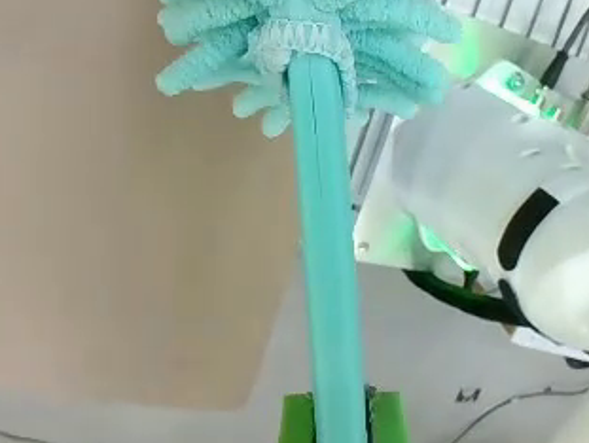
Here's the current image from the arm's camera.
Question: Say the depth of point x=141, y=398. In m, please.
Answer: 0.481 m

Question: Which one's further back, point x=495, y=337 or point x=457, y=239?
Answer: point x=495, y=337

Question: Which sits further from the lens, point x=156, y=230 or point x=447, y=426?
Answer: point x=447, y=426

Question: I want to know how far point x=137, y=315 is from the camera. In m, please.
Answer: 0.450 m

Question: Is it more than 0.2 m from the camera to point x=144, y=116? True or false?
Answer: true

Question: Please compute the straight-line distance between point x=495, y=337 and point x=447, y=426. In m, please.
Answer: 0.304 m

